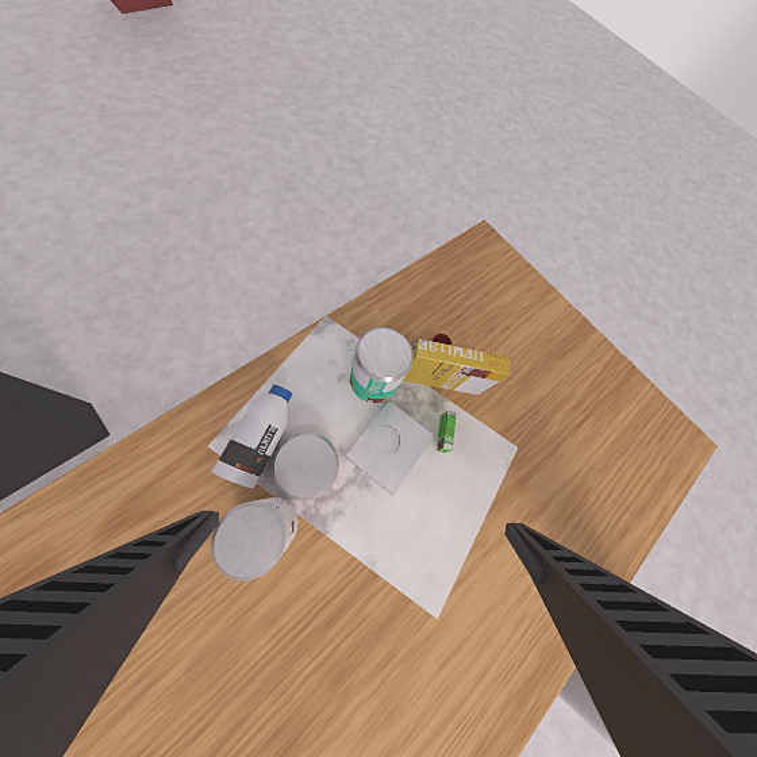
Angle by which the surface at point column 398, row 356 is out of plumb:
90 deg
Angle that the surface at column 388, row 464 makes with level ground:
0 deg
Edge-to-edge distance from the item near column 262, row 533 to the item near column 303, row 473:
7 mm
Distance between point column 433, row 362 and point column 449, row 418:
91 mm
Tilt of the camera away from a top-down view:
21 deg
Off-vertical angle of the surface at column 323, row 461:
90 deg
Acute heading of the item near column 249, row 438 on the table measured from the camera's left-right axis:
68 deg
